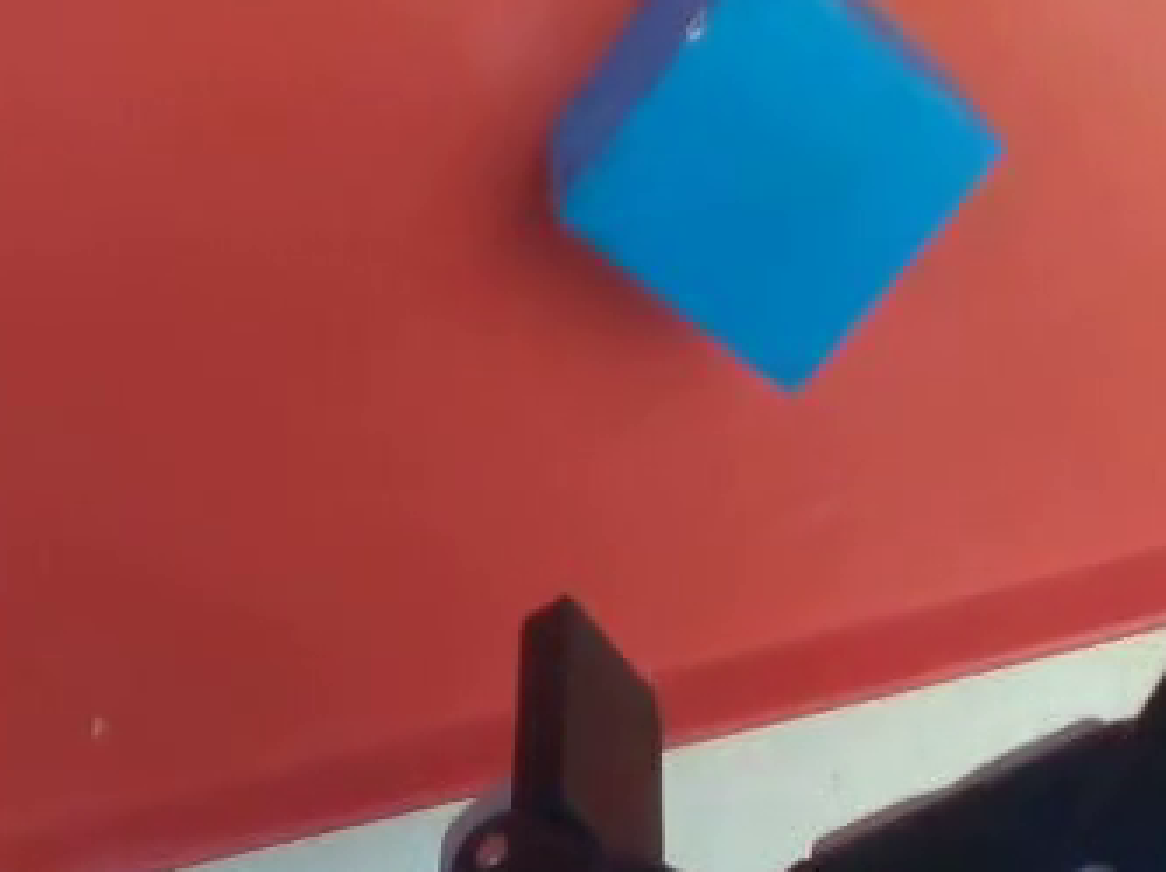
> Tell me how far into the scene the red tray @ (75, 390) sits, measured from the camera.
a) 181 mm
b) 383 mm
b
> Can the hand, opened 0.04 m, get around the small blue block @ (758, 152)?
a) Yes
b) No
b
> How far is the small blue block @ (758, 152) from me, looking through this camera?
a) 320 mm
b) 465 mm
a
